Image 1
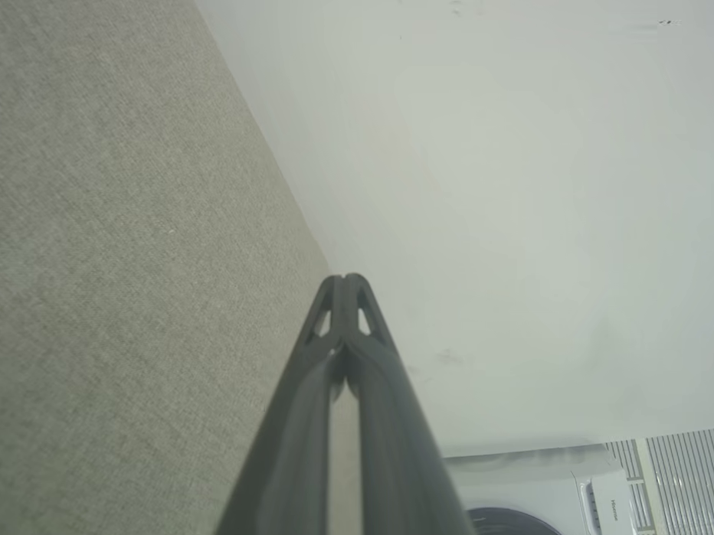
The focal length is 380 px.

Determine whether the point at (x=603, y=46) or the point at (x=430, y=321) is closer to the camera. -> the point at (x=603, y=46)
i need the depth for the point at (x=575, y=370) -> around 94.5 centimeters
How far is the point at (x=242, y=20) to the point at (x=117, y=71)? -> around 43.6 centimeters
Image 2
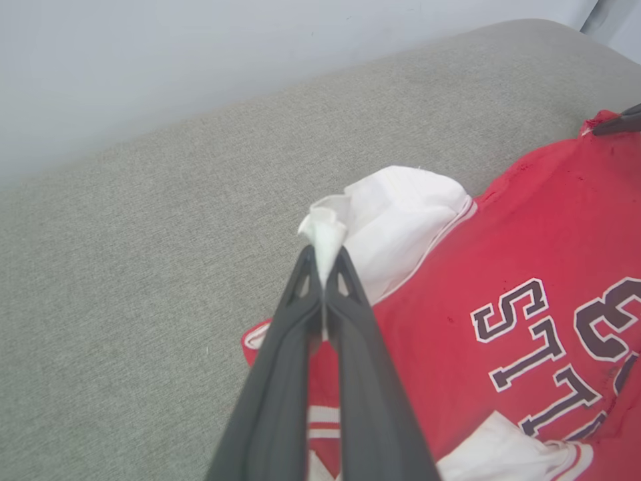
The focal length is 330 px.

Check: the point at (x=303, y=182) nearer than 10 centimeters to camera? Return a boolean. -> false
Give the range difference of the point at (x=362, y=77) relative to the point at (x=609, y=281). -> around 16.7 centimeters
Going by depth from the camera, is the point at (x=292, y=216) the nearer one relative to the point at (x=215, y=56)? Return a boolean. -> true
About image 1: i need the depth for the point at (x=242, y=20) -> around 52.1 centimeters
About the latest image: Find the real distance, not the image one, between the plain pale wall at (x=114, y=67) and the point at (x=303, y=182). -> around 34.4 centimeters
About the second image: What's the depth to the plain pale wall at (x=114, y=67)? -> around 43.5 centimeters
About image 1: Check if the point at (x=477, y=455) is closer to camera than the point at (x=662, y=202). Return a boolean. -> false
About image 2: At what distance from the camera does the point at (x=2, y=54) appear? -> around 36.8 centimeters
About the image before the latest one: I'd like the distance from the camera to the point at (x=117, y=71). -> around 17.4 centimeters
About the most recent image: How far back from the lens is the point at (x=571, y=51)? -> around 44.8 centimeters
